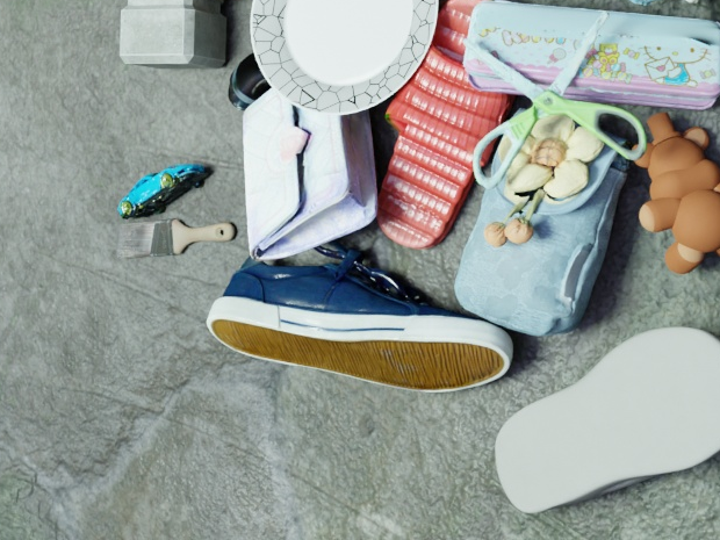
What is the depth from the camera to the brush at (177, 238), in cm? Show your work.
Edge pixels: (118, 241), (236, 233)
Real span across the line of sight: about 12.5 cm
Span in the image = sqrt((236 - 118)^2 + (241 - 233)^2) = 118 px
Focal length: about 1070 px
Distance from the camera = focal length * real span / span in the image = 1070 * 12.5 / 118 = 113.3 cm
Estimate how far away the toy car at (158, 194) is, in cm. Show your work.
Edge pixels: (121, 217), (201, 164)
Real span across the line of sight: about 10.0 cm
Span in the image = sqrt((201 - 121)^2 + (217 - 164)^2) = 96 px
Distance from the camera = focal length * real span / span in the image = 1070 * 10.0 / 96 = 111.5 cm
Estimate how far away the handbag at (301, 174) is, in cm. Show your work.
Edge pixels: (272, 89), (272, 260)
Real span across the line of sight: about 15.9 cm
Span in the image = 260 - 89 = 171 px
Distance from the camera = focal length * real span / span in the image = 1070 * 15.9 / 171 = 99.5 cm
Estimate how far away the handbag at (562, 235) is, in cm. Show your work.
Edge pixels: (606, 147), (543, 335)
Real span across the line of sight: about 16.8 cm
Span in the image = sqrt((606 - 543)^2 + (335 - 147)^2) = 198 px
Distance from the camera = focal length * real span / span in the image = 1070 * 16.8 / 198 = 90.8 cm
